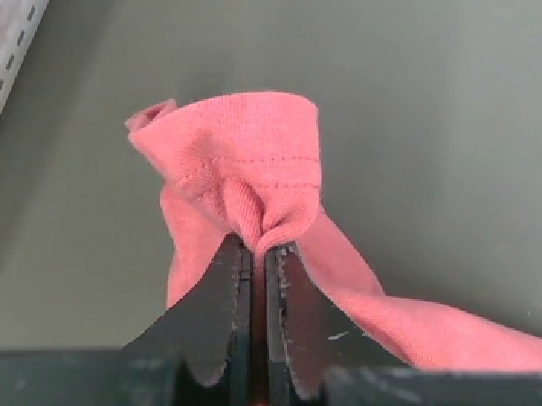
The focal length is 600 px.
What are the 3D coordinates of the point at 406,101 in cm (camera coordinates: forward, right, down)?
(23.4, 5.3, -4.0)

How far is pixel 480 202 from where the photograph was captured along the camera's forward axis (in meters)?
0.23

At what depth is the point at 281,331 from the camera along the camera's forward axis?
8.7cm

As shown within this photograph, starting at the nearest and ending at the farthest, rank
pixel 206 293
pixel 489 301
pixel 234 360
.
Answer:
1. pixel 234 360
2. pixel 206 293
3. pixel 489 301

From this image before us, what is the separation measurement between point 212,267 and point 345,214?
12.0 cm

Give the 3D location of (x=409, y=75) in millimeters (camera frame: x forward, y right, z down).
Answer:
(235, 55, -51)

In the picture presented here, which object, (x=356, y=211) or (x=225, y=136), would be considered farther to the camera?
(x=356, y=211)

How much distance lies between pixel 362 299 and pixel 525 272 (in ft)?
0.21

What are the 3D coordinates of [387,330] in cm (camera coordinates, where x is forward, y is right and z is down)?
(21.1, 4.0, 4.4)

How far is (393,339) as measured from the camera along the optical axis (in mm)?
211

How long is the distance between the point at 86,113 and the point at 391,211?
0.424 feet

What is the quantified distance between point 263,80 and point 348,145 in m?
0.04

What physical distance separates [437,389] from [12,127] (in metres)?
0.24

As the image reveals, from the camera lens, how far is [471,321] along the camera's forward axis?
217 mm

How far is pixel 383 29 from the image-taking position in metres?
0.24

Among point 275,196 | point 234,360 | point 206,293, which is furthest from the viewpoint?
point 275,196

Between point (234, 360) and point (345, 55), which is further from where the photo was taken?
point (345, 55)

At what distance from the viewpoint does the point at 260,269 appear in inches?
4.68

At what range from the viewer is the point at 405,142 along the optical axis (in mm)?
233

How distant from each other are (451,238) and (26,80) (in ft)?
0.60

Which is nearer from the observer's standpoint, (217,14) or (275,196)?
(275,196)

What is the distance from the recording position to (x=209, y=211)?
0.447 ft

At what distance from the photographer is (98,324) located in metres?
0.23
